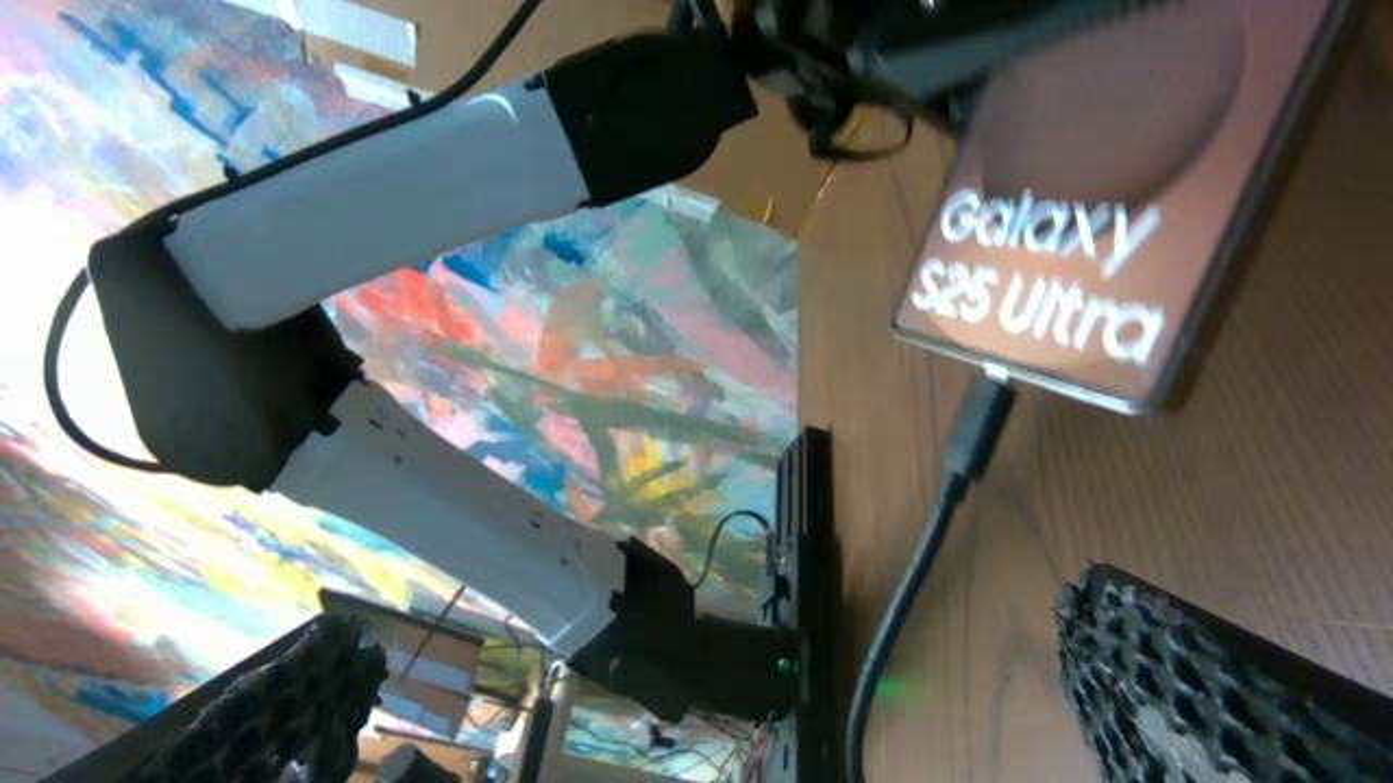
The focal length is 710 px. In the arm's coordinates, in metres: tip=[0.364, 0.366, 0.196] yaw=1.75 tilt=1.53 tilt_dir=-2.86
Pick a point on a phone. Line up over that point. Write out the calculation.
Phone: at (1128, 142)
Spot straight below the gripper: below the picture
Error right in the picture: about 0.079 m
Error up in the picture: about 0.083 m
Picture right, in the arm's axes = (cos(yaw), sin(yaw)) = (cos(1.75), sin(1.75)) = (-0.178, 0.984)
Picture up, in the arm's axes = (-sin(yaw), cos(yaw)) = (-0.984, -0.178)
Move = error right * picture right + error up * picture up = 0.079 * (-0.178, 0.984) + 0.083 * (-0.984, -0.178) = (-0.096, 0.063) m
Goal = tip + move = (0.364, 0.366) + (-0.096, 0.063) = (0.268, 0.429) m
Distance to move = sqrt((-0.096)^2 + 0.063^2) = 0.115 m
Lined up before the move (within 0.02 m)? 0.115 >= 0.02, so no
